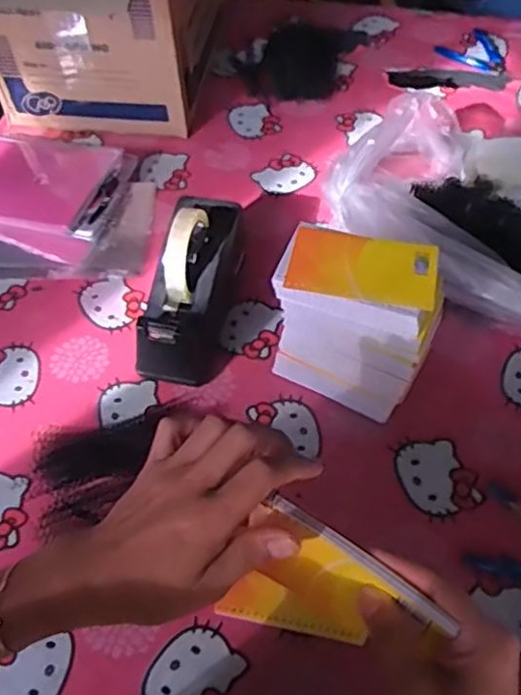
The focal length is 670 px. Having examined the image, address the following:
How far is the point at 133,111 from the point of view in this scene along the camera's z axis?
968 millimetres

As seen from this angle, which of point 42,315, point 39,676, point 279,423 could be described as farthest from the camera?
point 42,315

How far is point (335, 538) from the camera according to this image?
371mm

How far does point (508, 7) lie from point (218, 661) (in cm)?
114.5

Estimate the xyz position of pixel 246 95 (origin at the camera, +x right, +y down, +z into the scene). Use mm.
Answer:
(-22, -398, 1051)

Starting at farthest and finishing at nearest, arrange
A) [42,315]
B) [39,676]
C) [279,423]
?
1. [42,315]
2. [279,423]
3. [39,676]

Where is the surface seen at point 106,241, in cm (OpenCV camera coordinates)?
(-21.1, -14.5, 90.9)

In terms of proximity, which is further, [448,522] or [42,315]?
[42,315]

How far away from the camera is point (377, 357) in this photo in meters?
0.613

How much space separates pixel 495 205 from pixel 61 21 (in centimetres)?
60.9

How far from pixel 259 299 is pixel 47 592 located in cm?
49.6

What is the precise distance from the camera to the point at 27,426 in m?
0.706

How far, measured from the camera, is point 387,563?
36.1cm

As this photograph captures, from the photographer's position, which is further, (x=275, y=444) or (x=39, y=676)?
(x=39, y=676)

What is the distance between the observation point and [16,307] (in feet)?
2.657

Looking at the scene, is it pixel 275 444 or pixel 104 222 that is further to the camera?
pixel 104 222

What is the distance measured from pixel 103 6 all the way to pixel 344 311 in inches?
21.94

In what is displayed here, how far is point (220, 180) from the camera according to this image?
94.4 cm

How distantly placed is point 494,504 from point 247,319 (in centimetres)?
33.5

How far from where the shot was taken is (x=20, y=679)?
565mm

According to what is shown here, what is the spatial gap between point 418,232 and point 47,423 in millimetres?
458

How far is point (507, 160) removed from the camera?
861 mm

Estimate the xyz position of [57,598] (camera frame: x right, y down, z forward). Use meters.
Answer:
(-0.111, 0.137, 0.362)
